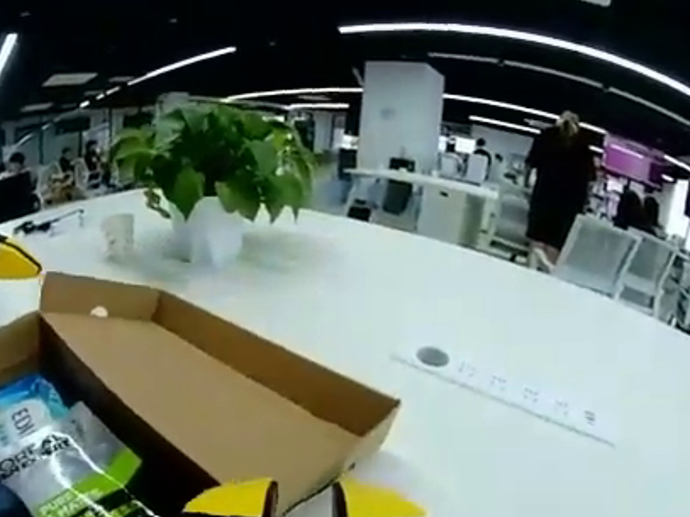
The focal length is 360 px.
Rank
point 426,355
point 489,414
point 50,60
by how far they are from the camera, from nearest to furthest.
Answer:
1. point 489,414
2. point 426,355
3. point 50,60

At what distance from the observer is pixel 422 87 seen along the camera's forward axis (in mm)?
5004

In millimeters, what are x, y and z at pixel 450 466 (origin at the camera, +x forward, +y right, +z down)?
(249, 92, 165)

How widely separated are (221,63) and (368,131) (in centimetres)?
274.2

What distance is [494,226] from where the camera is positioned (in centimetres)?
287.1

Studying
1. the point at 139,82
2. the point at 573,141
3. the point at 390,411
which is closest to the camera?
the point at 390,411

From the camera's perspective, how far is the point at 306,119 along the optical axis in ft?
18.821

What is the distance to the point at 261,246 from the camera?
29.97 inches

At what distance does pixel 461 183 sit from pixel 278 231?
289.9 centimetres

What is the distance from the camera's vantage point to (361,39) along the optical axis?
454.8 centimetres

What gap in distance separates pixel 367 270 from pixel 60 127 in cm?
678.6

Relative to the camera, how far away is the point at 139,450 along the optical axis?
158 mm

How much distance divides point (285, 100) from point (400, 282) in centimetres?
605.6

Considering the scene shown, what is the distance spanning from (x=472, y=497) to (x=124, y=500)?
9.51 inches

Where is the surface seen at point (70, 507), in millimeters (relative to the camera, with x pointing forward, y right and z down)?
(107, -137, 122)

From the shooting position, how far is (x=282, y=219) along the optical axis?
3.353 ft

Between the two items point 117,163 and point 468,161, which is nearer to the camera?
point 117,163

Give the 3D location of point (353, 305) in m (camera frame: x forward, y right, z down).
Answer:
(0.521, 0.013, 0.069)

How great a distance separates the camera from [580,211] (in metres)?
2.196

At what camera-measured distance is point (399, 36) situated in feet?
14.187

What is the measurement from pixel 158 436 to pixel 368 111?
571.2 centimetres

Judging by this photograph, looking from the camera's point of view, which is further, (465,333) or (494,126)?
(494,126)

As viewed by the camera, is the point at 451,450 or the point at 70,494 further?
the point at 451,450
